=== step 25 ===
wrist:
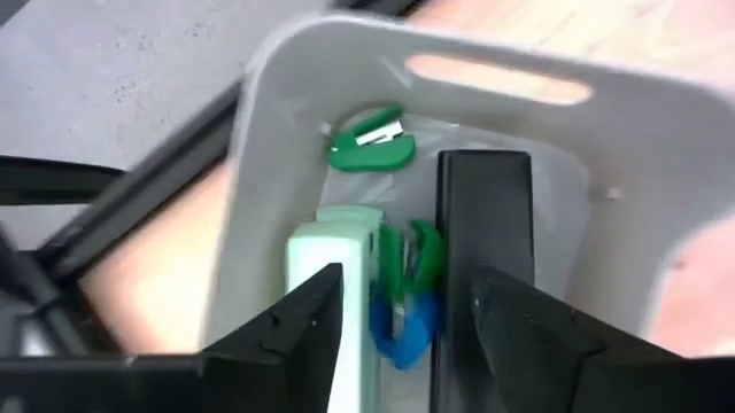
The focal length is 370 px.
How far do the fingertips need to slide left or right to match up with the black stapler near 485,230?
Right 29 millimetres
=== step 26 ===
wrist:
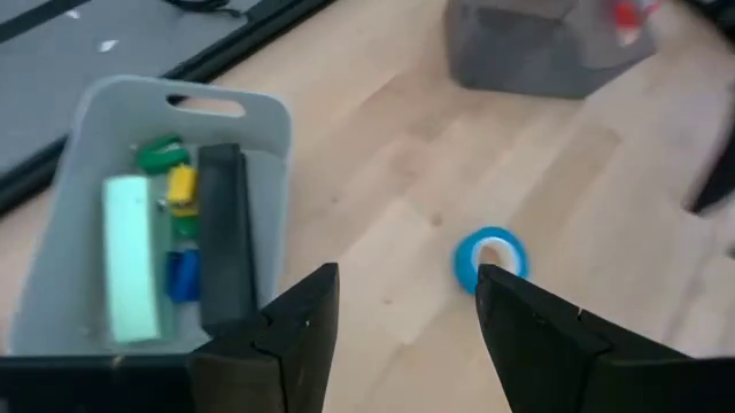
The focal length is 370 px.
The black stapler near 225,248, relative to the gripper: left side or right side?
Left
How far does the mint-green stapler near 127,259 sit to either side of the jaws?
Left 172 millimetres
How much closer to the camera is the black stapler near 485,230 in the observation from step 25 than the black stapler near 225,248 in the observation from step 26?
124 millimetres
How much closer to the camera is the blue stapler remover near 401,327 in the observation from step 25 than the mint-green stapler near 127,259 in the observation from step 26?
110 millimetres
